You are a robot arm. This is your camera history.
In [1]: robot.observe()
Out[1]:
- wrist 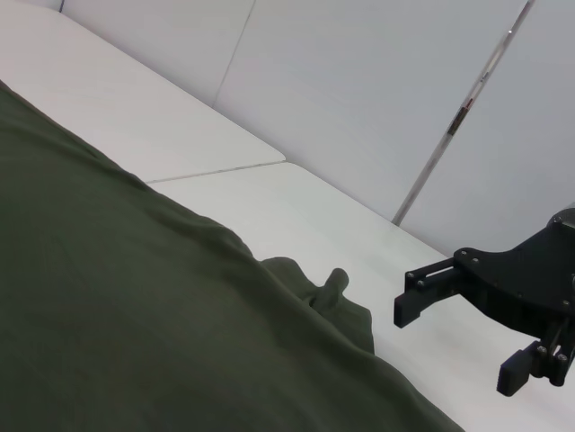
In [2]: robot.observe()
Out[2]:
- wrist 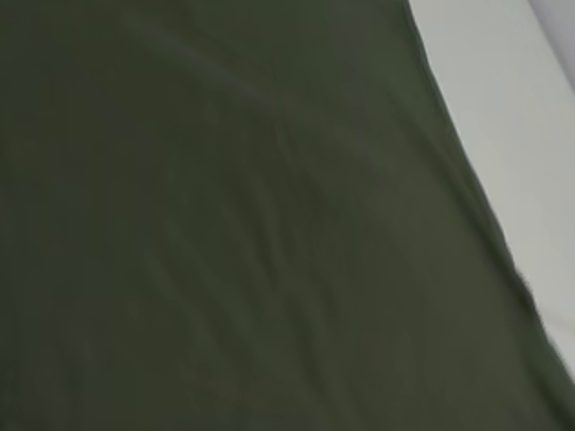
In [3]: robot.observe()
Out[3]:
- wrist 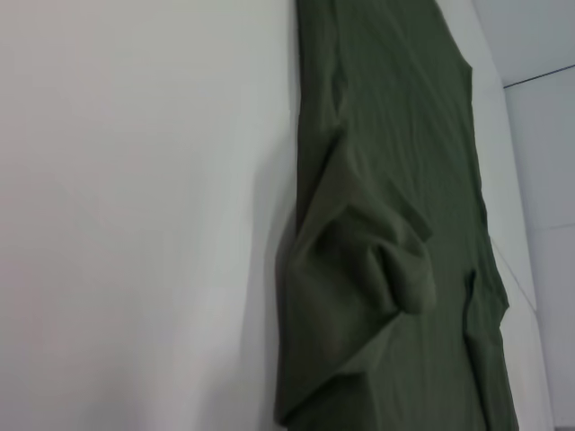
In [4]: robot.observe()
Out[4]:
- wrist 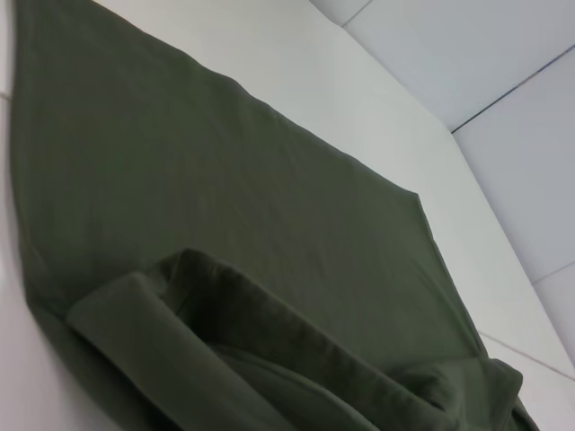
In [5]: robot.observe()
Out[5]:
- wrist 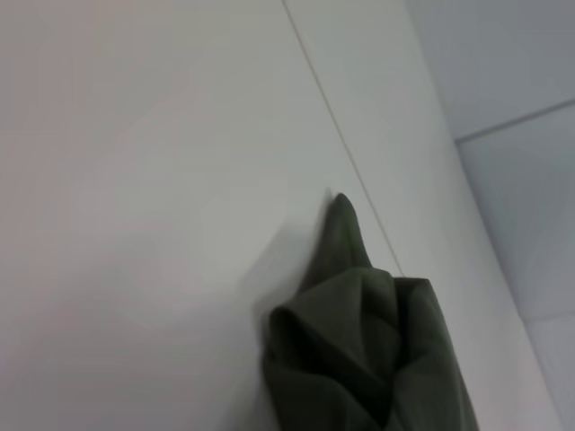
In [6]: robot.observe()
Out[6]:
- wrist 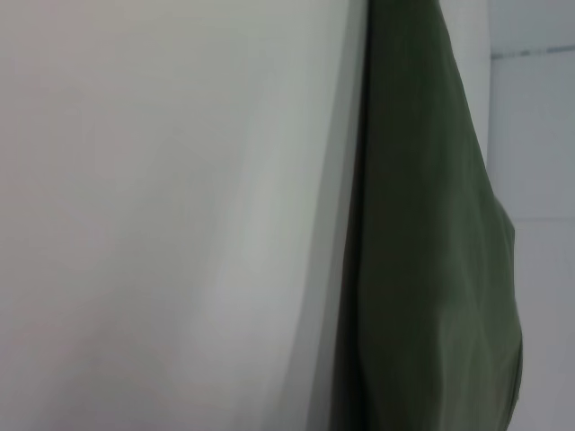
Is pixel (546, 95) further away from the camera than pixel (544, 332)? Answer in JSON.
{"estimate": true}
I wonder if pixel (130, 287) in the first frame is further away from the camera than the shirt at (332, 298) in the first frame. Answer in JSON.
{"estimate": false}
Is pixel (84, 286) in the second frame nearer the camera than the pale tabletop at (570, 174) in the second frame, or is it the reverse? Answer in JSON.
{"estimate": "pixel (84, 286) in the second frame"}
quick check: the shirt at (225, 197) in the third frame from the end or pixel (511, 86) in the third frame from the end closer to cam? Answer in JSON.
{"estimate": "shirt at (225, 197) in the third frame from the end"}
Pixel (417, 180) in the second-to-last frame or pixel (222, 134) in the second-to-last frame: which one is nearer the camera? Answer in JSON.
{"estimate": "pixel (222, 134) in the second-to-last frame"}
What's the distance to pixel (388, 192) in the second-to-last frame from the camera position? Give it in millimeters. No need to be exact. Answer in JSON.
{"estimate_mm": 454}
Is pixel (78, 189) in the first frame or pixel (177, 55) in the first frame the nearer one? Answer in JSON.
{"estimate": "pixel (78, 189) in the first frame"}
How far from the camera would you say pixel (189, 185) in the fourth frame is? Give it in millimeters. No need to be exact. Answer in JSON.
{"estimate_mm": 359}
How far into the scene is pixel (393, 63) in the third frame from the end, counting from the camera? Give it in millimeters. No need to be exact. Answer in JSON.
{"estimate_mm": 1033}
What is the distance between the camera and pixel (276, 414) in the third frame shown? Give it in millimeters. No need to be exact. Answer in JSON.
{"estimate_mm": 247}
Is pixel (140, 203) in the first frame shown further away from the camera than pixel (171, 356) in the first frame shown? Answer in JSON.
{"estimate": true}
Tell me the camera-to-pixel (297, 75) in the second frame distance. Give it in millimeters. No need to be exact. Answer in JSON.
{"estimate_mm": 590}
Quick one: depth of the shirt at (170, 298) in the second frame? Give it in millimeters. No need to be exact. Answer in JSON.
{"estimate_mm": 398}
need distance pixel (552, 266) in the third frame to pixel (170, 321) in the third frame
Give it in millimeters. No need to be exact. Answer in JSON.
{"estimate_mm": 1034}
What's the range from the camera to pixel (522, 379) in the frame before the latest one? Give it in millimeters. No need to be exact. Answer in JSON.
{"estimate_mm": 827}
